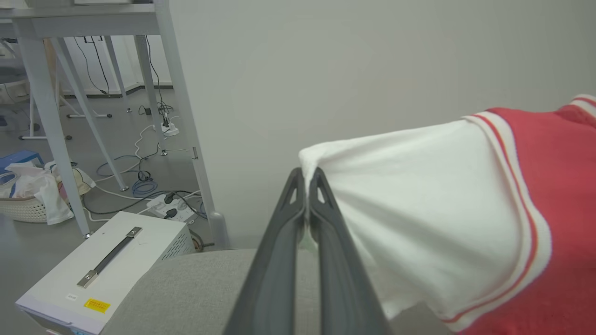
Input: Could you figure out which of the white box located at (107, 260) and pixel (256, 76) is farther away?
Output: The white box located at (107, 260)
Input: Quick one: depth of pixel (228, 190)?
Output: 24.1 inches
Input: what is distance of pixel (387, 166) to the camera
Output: 5.4 inches
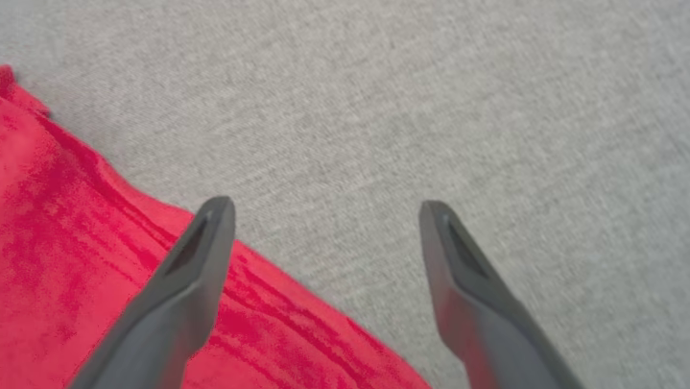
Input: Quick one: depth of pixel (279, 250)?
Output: 6.0 inches
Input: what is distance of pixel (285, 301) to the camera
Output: 5.7 inches
